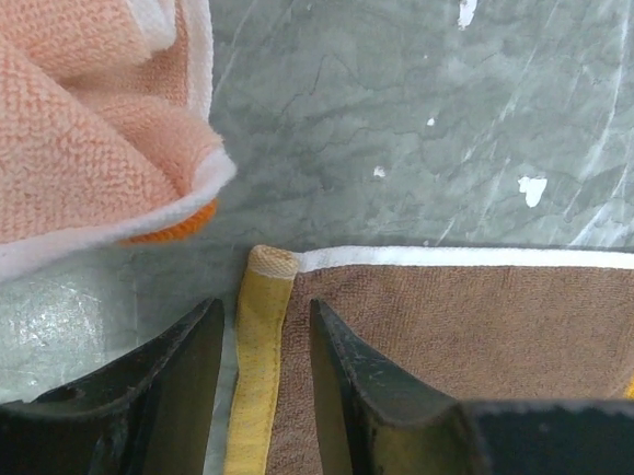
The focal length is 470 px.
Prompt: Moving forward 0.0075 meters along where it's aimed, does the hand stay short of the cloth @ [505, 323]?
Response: yes

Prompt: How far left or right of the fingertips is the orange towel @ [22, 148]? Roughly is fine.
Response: left 0.03 meters

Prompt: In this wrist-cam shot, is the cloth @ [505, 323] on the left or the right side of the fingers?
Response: right

